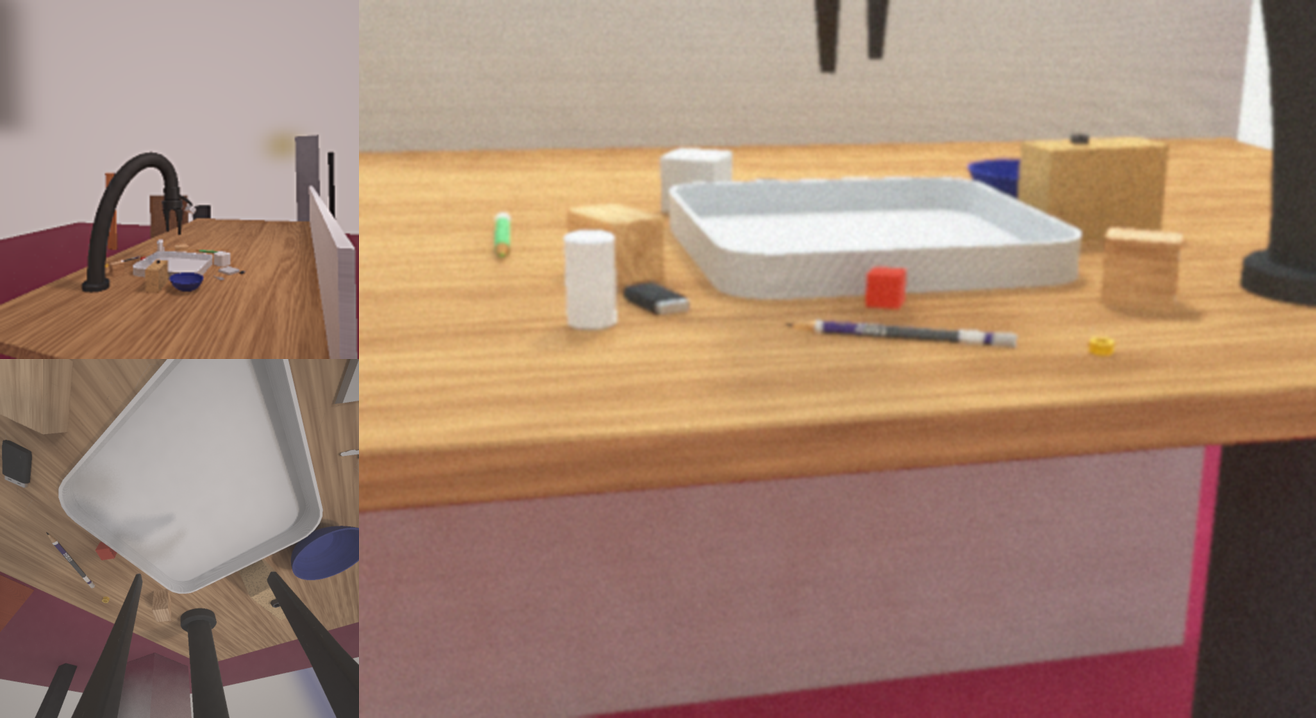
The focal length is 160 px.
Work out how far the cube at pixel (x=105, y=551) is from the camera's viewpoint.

roughly 23.8 cm

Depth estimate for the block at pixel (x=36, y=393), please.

roughly 11.9 cm

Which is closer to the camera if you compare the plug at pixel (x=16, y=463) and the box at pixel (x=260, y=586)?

the plug

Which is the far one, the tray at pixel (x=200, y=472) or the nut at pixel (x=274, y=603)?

the nut

